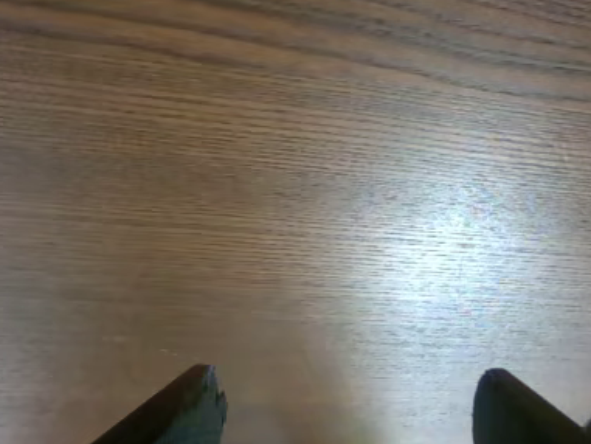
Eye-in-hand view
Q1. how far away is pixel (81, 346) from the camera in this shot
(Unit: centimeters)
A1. 24.0 cm

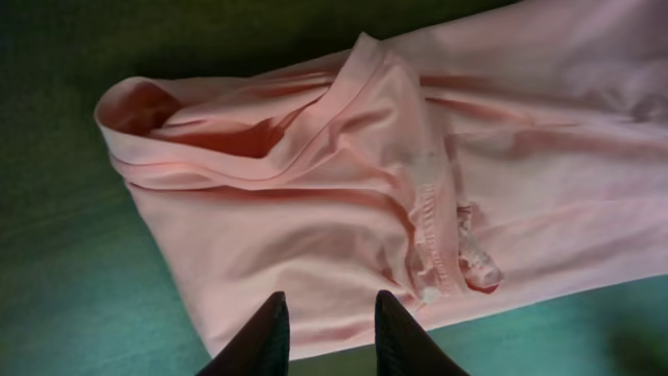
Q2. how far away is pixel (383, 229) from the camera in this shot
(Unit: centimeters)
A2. 22.5 cm

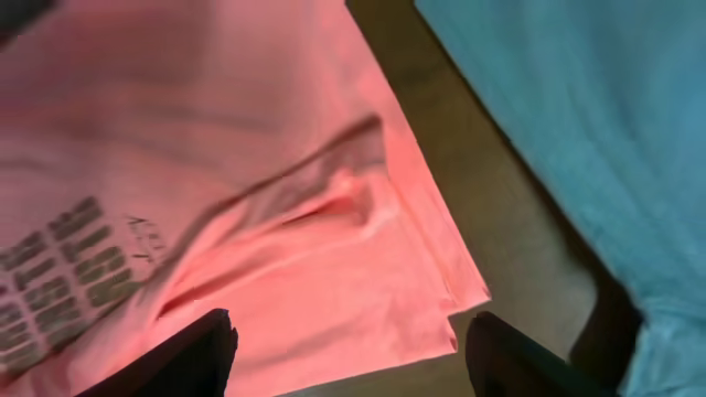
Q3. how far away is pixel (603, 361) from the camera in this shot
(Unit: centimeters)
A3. 21.4 cm

